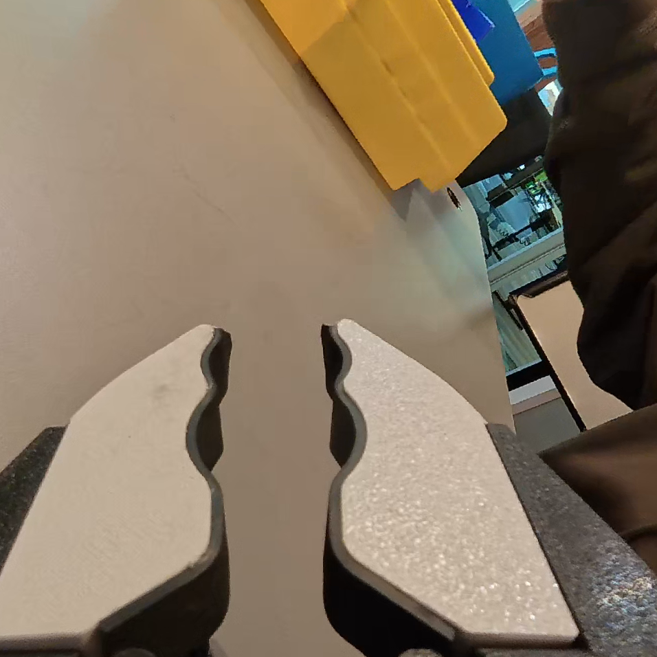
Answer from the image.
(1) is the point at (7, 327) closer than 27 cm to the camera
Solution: yep
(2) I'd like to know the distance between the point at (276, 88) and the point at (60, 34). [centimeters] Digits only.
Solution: 18.9
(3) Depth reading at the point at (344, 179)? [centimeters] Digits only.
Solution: 41.8
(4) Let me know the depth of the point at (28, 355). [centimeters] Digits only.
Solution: 14.2
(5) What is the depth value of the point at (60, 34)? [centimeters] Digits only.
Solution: 22.3
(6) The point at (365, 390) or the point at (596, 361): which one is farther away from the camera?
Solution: point at (596, 361)
